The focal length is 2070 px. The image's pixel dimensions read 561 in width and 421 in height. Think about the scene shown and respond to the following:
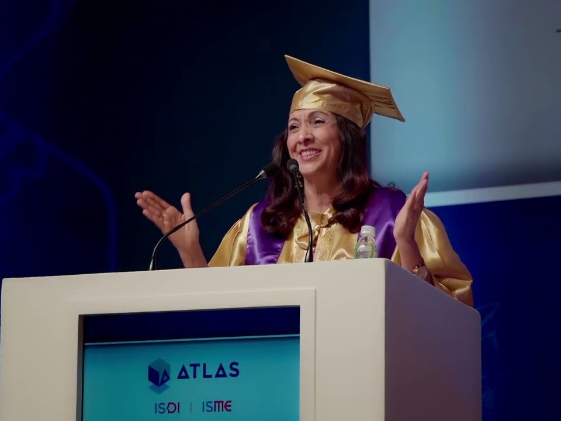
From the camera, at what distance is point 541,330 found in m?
6.61

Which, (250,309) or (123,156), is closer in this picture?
(250,309)

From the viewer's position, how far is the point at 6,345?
12.6 feet

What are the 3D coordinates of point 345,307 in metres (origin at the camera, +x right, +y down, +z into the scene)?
(0.11, 0.16, 3.42)

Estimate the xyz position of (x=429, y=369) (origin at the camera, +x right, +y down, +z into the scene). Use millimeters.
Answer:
(276, 295, 3829)

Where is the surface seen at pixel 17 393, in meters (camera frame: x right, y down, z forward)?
(-0.48, 0.34, 3.79)

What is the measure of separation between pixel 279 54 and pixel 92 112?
91 cm

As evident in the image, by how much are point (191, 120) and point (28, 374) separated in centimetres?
447

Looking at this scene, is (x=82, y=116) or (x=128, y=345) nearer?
(x=128, y=345)

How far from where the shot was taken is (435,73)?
7.16 m

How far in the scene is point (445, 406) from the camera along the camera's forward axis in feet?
13.2

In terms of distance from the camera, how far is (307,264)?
3.49m

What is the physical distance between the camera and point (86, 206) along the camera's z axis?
8.21m

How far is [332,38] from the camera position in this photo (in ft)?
25.2

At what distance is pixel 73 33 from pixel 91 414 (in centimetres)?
483

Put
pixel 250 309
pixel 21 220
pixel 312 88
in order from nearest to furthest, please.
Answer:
pixel 250 309, pixel 312 88, pixel 21 220

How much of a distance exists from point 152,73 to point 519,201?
6.98ft

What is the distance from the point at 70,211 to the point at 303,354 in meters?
4.75

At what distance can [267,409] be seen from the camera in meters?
3.50

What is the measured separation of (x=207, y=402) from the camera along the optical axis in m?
3.55

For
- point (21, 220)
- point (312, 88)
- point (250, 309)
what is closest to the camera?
point (250, 309)

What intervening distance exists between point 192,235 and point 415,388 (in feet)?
6.44

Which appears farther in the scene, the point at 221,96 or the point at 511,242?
the point at 221,96
